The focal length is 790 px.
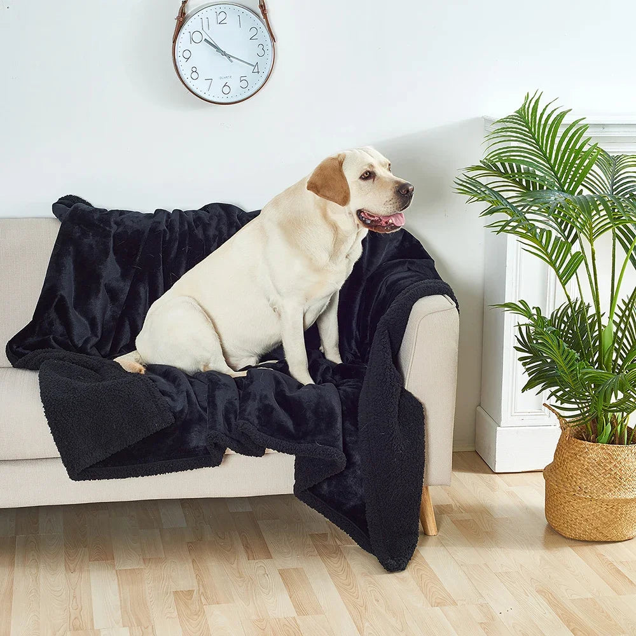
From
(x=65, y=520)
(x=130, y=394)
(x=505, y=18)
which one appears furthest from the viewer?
(x=505, y=18)

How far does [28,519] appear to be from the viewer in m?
2.46

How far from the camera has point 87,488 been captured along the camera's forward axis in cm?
212

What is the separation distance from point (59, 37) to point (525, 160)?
5.34 feet

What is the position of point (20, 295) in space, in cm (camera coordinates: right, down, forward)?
(-100, -8, 266)

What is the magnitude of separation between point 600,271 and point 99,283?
179 cm

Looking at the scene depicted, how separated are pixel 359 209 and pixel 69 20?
1.24 meters

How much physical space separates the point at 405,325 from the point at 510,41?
134 cm

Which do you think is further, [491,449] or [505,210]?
[491,449]

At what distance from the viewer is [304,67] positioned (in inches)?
112

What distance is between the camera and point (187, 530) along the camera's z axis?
7.87ft

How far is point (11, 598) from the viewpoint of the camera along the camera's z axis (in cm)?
198

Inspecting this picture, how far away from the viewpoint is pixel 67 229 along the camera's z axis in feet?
8.58

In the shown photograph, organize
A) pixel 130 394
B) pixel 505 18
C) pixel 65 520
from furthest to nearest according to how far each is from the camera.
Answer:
1. pixel 505 18
2. pixel 65 520
3. pixel 130 394

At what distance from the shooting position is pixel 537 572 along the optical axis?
214 cm

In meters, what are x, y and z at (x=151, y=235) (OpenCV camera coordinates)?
(-0.56, -0.28, 2.67)

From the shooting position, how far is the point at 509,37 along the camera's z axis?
9.54ft

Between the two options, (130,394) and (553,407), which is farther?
(553,407)

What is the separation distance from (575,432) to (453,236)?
0.96 meters

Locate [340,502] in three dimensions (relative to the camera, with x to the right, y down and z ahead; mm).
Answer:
(61, 501, 2145)

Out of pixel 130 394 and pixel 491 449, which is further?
pixel 491 449

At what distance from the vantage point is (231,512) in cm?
254

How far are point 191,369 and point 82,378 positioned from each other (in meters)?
0.34
